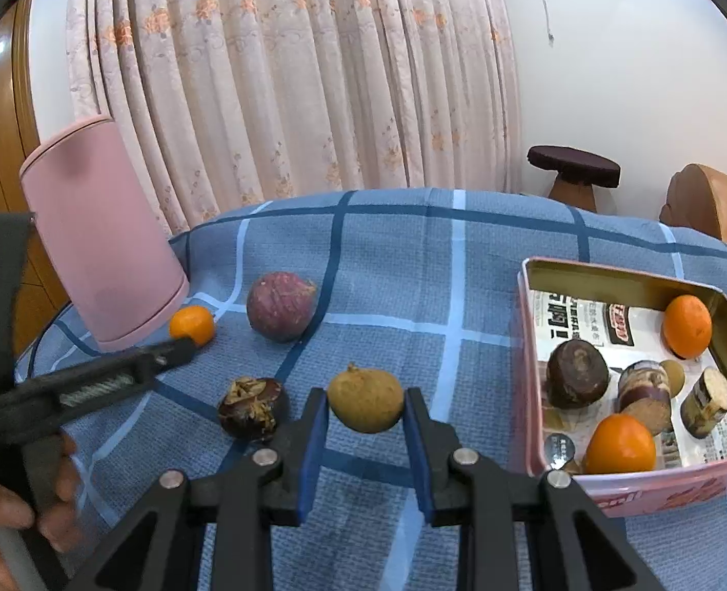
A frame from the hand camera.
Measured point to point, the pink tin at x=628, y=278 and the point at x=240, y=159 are 97.8 cm apart.
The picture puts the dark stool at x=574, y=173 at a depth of 142.1 cm.
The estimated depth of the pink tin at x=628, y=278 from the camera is 16.6 cm.
